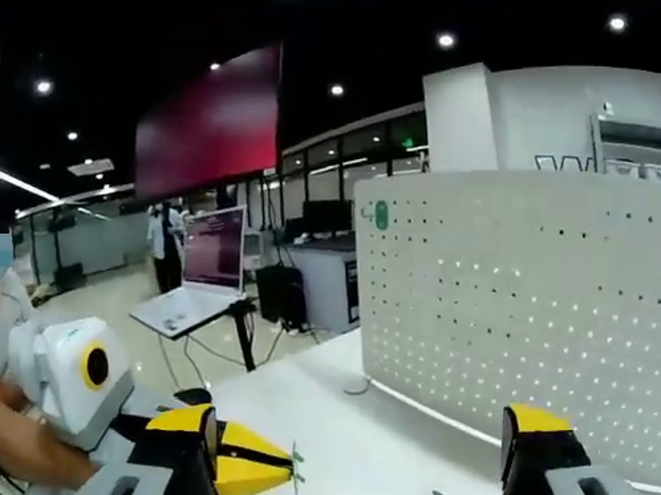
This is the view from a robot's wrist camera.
Input: Could you estimate how far the spot at pixel <536, 212> is from the camera?
A: 15.6 centimeters
B: 23.5 centimeters
Output: B: 23.5 centimeters
Input: Could you estimate how far the spot at pixel <377, 455> is from the camera?
A: 30.6 centimeters
B: 20.0 centimeters
Output: A: 30.6 centimeters
Input: Could you estimate how far the spot at pixel <235, 179> is from the camera?
A: 63.5 centimeters
B: 20.3 centimeters
C: 35.9 centimeters
D: 11.5 centimeters
Output: A: 63.5 centimeters
Input: Could you estimate how far the spot at pixel <232, 335> is from the camera?
A: 261.9 centimeters
B: 498.0 centimeters
Output: A: 261.9 centimeters
Input: Could you estimate how far the spot at pixel <406, 376> is from the camera?
A: 13.7 centimeters
B: 23.9 centimeters
C: 41.5 centimeters
D: 7.9 centimeters
Output: C: 41.5 centimeters
Input: Could you estimate how far the spot at pixel <467, 401> is from the camera?
A: 32.0 centimeters
B: 15.3 centimeters
Output: A: 32.0 centimeters
Input: Camera distance of the spot at pixel <345, 412>?
A: 293.7 centimeters
B: 41.2 centimeters
C: 79.3 centimeters
D: 152.6 centimeters
Output: B: 41.2 centimeters
Input: The spot at pixel <467, 401> and the spot at pixel <377, 455>: distance?
A: 10.0 centimeters
B: 4.4 centimeters
C: 15.2 centimeters
D: 6.6 centimeters
Output: C: 15.2 centimeters
